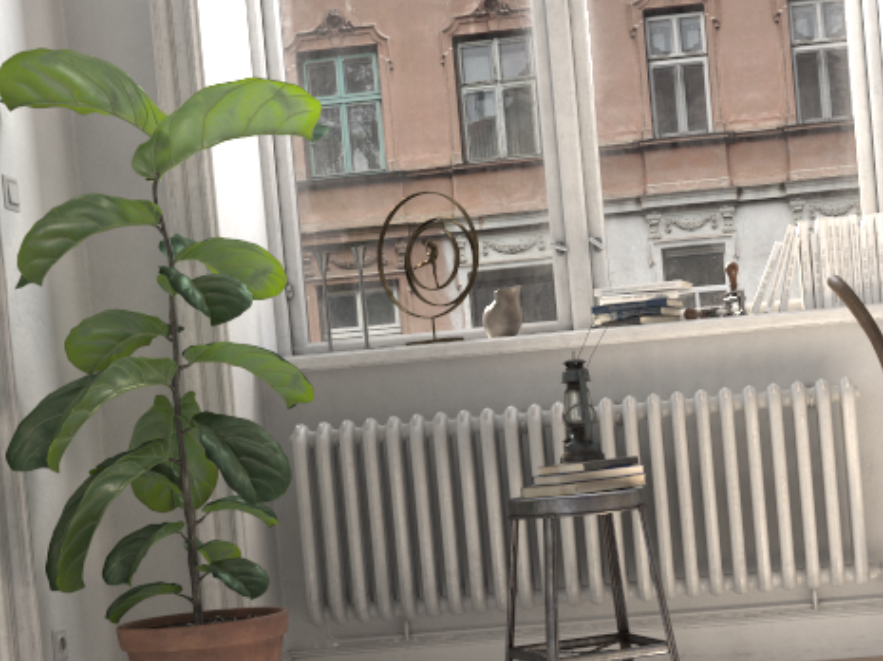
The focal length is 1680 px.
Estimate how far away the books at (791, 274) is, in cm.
462.1
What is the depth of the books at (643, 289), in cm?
464.5
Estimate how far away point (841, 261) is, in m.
4.615
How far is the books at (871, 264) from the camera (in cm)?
462.3
